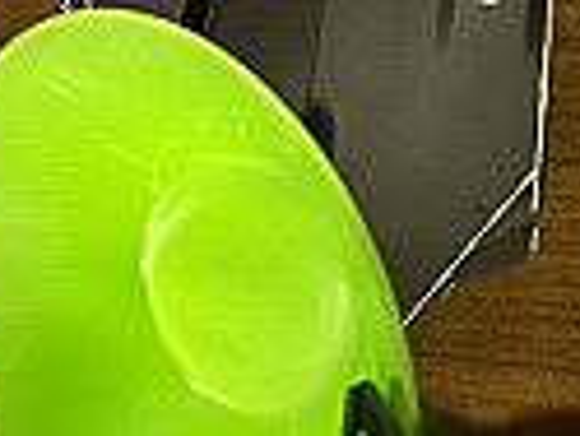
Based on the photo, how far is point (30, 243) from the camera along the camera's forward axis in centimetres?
16.7

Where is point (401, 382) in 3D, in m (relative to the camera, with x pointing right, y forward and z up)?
(0.028, 0.105, -0.042)

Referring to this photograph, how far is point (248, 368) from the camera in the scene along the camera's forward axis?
16.7cm

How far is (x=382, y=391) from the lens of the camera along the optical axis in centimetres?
11.4

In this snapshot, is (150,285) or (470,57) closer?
(150,285)

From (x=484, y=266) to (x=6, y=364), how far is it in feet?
1.249

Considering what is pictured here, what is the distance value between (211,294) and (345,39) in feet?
1.208

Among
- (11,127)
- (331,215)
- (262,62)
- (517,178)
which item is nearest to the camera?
(331,215)

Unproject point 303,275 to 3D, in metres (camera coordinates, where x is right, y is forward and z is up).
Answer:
(0.005, 0.154, -0.021)

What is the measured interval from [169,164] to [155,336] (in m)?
0.073

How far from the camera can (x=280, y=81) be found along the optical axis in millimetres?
502

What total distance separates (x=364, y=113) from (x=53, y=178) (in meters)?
0.326

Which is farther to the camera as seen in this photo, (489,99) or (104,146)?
(489,99)

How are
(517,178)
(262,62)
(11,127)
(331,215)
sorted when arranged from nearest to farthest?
(331,215)
(11,127)
(517,178)
(262,62)

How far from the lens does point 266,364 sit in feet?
0.536

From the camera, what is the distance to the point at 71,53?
5.27 inches

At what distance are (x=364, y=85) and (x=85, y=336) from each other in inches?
14.03

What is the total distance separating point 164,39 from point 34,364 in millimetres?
134

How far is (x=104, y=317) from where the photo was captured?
0.581ft

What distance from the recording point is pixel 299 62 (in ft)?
1.638

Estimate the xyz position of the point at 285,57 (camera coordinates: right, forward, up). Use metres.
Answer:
(-0.005, 0.509, 0.194)

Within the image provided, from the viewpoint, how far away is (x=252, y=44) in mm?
534
